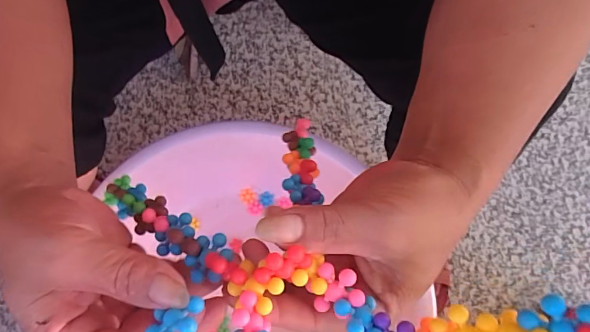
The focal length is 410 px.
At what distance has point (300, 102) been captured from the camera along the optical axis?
0.784m

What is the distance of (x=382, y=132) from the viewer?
783 mm

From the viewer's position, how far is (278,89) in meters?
0.788

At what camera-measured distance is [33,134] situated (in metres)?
0.216

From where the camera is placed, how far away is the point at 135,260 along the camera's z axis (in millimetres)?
164

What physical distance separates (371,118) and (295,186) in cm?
57.7

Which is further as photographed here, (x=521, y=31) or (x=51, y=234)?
(x=521, y=31)

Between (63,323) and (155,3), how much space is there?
340 millimetres

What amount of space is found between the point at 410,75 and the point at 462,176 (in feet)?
0.858

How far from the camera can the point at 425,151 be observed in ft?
0.769

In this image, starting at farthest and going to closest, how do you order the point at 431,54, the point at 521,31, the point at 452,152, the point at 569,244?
the point at 569,244 > the point at 431,54 > the point at 521,31 > the point at 452,152

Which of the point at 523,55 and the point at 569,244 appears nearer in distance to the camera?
the point at 523,55

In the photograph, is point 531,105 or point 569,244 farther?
point 569,244

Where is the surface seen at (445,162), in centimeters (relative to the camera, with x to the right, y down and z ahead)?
(7.7, -0.1, 22.5)

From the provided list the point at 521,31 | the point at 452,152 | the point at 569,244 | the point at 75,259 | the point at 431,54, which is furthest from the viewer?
the point at 569,244

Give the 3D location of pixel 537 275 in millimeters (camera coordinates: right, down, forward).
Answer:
(408, 189, 737)

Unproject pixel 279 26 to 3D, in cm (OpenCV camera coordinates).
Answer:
(-3.5, -27.2, 82.6)

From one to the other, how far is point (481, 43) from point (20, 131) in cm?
26.4

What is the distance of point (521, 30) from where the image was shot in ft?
0.835

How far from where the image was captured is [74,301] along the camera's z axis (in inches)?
6.63

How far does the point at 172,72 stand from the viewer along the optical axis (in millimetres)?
772

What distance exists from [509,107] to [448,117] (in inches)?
1.23

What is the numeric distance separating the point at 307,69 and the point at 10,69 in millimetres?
615
